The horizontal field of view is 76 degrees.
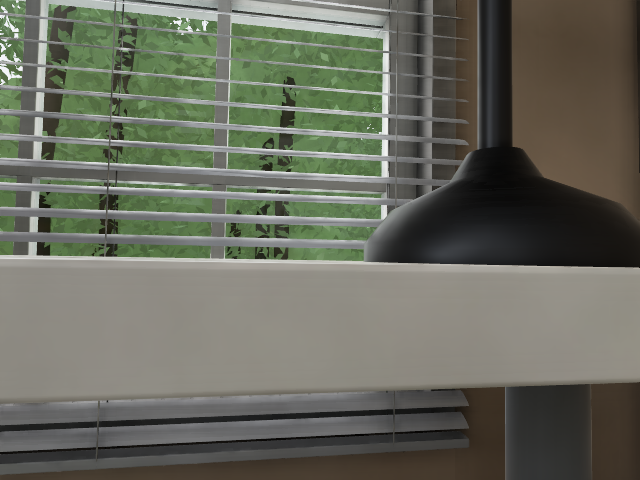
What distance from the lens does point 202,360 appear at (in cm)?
13.5

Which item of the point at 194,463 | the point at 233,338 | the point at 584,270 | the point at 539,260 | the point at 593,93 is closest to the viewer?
the point at 233,338

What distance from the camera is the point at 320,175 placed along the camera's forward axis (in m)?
0.51

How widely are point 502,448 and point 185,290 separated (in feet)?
1.90

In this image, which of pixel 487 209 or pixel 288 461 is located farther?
pixel 288 461

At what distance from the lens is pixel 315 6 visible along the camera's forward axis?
0.59m

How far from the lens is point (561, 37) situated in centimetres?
59.9

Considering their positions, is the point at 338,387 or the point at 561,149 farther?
the point at 561,149

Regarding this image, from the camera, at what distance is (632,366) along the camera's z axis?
0.524ft

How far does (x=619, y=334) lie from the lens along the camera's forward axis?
0.16 metres

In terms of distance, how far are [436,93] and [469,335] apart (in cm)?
48.9

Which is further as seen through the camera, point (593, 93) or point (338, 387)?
point (593, 93)

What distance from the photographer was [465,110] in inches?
22.46

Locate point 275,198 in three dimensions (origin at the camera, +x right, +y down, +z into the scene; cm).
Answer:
(-5.3, -4.9, 49.2)

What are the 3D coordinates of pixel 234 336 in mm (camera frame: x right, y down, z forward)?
(-28, 32, 137)

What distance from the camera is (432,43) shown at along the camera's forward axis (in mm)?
568

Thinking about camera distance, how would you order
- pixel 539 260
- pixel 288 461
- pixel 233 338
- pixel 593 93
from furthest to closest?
pixel 593 93, pixel 288 461, pixel 539 260, pixel 233 338

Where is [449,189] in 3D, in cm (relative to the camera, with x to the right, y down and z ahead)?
(7.8, -3.0, 24.9)

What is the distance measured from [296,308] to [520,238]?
118 millimetres

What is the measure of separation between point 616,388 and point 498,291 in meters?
0.60

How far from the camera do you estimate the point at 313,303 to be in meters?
0.14

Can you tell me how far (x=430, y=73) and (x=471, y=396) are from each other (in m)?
0.44

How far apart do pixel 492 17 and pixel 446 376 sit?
245mm
